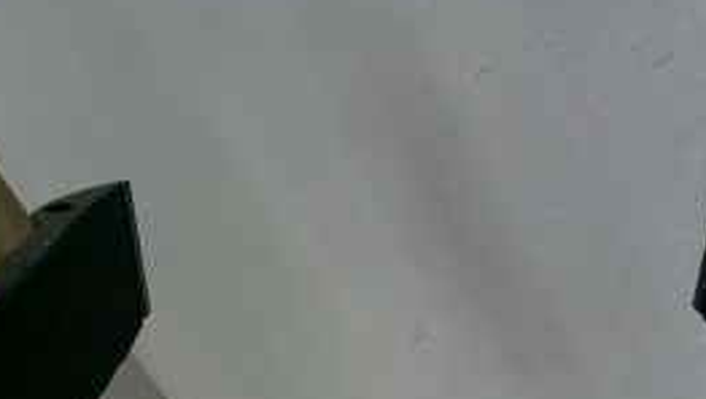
In the real scene, the surface at column 36, row 41 and the surface at column 338, row 200 are separated by 12 centimetres, point to point.
Measured from the camera, the surface at column 580, row 41 is 20 centimetres away.
The camera sees the surface at column 338, row 200 at a depth of 21 centimetres.
The z-distance from the camera to the surface at column 257, row 33 is 20 centimetres.
The vector from the surface at column 580, row 41 to the surface at column 257, row 33 has a length of 11 centimetres.
